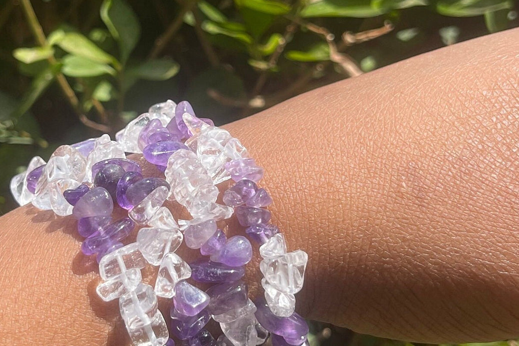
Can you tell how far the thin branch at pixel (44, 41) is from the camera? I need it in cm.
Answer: The camera is 25.7cm from the thin branch at pixel (44, 41).
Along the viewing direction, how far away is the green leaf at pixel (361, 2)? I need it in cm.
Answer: Somewhere near 25.1cm.
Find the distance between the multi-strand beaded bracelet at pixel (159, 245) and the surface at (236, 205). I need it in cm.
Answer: Somewhere around 2.3cm.
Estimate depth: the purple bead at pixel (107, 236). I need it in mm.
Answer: Roughly 206mm from the viewpoint.
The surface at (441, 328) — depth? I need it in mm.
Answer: Roughly 214mm.
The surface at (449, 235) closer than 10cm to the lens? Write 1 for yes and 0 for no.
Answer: 0
